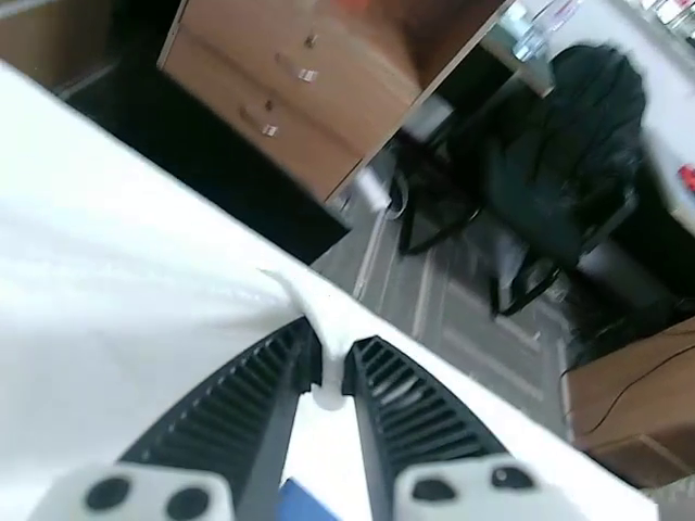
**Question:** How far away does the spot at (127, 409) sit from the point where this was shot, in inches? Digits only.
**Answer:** 11.3

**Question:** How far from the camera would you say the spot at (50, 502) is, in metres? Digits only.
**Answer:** 0.071

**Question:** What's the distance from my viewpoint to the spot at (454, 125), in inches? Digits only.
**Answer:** 81.1

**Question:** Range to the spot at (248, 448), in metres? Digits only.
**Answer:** 0.086

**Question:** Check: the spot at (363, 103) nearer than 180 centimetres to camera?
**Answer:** Yes

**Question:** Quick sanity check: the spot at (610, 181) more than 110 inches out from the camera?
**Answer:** No

